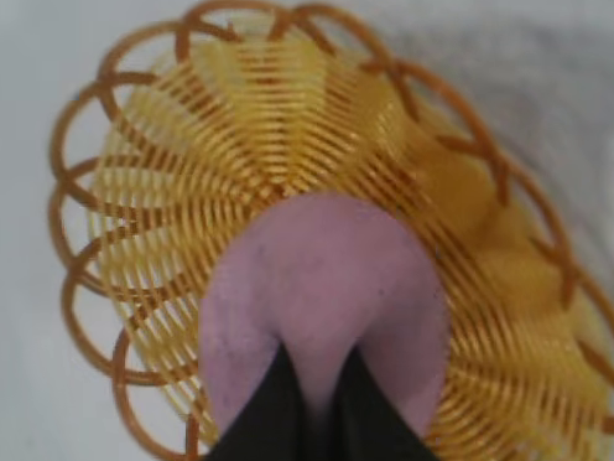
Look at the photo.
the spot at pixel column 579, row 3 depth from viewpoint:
16 cm.
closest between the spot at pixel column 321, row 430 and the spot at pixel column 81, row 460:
The spot at pixel column 321, row 430.
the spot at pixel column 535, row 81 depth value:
17 cm.
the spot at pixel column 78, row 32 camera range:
22 cm.
